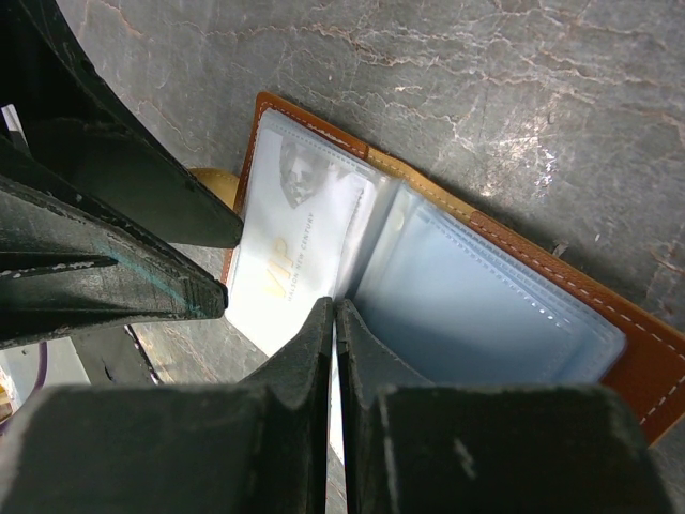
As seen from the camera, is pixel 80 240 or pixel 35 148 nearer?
pixel 80 240

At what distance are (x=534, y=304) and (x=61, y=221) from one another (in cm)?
12.4

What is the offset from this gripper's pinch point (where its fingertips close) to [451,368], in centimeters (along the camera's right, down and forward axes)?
(3.3, 1.3, -3.2)

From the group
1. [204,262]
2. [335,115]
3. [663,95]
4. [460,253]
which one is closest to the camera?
[663,95]

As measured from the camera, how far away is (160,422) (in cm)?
3.2

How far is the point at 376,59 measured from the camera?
0.130 meters

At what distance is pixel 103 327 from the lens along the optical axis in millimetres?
133

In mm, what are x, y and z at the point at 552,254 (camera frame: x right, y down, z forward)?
(53, -1, 105)

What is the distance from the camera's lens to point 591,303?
0.096 metres

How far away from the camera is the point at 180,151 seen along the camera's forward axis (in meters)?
0.217

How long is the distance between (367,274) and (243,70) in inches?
4.05

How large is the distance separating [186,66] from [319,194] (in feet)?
0.374

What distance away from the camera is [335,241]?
14.3 centimetres

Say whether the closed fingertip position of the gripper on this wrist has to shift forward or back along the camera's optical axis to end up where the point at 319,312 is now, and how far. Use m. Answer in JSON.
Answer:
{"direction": "back", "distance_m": 0.023}

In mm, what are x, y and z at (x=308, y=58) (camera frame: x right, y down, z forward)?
(-11, -71, 148)

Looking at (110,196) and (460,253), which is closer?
(460,253)

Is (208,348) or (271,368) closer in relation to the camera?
(271,368)

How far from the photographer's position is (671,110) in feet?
0.280

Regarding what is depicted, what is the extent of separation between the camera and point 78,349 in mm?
385

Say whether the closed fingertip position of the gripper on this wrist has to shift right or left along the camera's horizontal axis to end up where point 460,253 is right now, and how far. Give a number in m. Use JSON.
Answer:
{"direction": "right", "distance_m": 0.035}

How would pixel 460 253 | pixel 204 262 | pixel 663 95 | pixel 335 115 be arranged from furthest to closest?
pixel 204 262
pixel 335 115
pixel 460 253
pixel 663 95

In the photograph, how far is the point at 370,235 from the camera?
5.30 inches

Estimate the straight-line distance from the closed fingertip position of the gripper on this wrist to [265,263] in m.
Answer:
0.036

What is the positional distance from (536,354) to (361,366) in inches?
1.84

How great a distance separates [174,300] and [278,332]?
5.0cm

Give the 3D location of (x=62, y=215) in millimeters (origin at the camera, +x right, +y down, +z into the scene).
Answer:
(-74, -11, 111)

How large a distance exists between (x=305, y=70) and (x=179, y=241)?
0.085m
